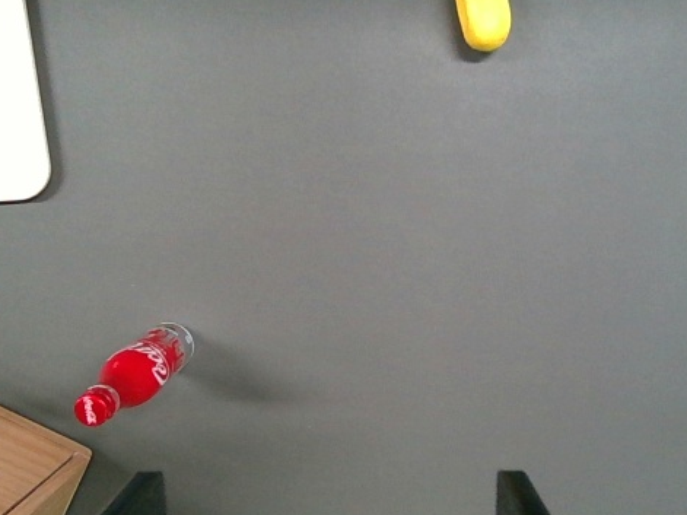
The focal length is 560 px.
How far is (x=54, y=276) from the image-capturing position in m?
0.60

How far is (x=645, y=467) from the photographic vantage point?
0.63 meters

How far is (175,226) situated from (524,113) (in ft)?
1.24

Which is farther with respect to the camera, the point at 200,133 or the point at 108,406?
the point at 200,133

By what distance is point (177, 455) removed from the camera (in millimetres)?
627

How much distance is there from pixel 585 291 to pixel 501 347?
0.11 meters

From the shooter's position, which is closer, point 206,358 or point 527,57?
point 527,57

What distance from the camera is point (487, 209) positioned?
23.25 inches

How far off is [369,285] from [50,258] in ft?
1.11

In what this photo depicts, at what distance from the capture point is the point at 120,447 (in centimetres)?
62.6

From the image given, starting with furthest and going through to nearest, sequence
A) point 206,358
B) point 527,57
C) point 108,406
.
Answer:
point 206,358, point 527,57, point 108,406

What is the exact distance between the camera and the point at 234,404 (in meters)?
0.62

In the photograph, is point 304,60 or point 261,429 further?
point 261,429

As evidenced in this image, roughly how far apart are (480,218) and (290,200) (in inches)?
7.85

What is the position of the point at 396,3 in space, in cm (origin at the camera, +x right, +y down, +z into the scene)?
(5.2, -25.0, 56.6)

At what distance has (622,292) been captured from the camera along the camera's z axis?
0.60 meters

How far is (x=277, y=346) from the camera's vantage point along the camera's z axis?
61.1 centimetres

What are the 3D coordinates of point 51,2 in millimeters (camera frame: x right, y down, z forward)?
(-284, -249, 567)

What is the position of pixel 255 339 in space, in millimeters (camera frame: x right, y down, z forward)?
(-95, 89, 610)

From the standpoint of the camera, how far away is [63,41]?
1.875ft

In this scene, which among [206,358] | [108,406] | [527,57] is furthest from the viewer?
[206,358]

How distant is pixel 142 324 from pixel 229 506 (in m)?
0.23

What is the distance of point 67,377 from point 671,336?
2.195 ft
